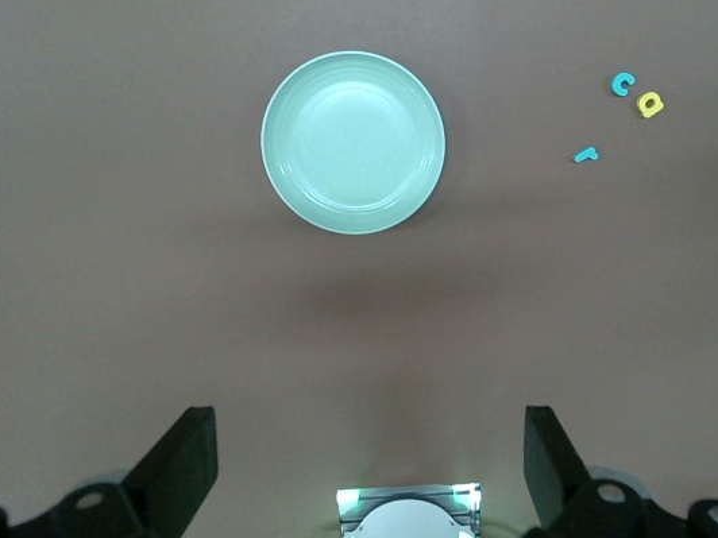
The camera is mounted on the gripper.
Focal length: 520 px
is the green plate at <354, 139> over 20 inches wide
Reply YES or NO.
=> NO.
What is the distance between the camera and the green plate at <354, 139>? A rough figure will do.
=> 58 centimeters.
